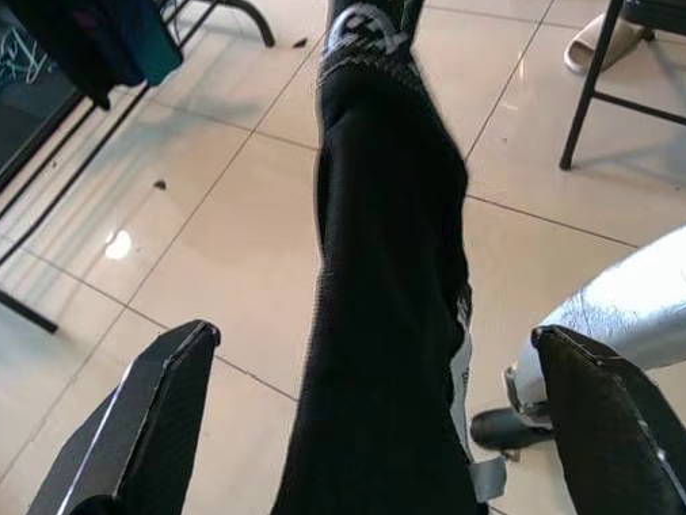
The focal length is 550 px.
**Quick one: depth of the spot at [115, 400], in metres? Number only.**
0.079

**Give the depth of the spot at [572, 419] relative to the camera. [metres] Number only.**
0.095

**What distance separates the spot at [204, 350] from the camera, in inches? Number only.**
3.9

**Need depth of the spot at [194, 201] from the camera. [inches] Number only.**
50.8

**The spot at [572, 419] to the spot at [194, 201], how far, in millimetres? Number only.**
1265

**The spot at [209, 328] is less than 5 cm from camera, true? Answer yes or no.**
no

